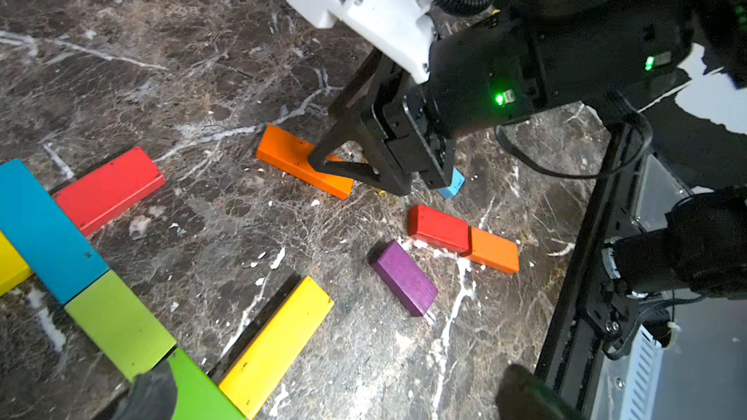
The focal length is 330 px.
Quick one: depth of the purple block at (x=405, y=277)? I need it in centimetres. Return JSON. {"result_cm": 28.7}
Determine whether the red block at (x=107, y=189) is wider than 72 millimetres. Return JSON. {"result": false}
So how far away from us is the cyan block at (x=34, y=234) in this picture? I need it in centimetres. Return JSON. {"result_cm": 20.0}
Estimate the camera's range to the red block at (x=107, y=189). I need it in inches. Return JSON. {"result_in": 8.8}
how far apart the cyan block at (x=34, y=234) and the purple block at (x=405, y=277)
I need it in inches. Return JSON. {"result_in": 10.3}
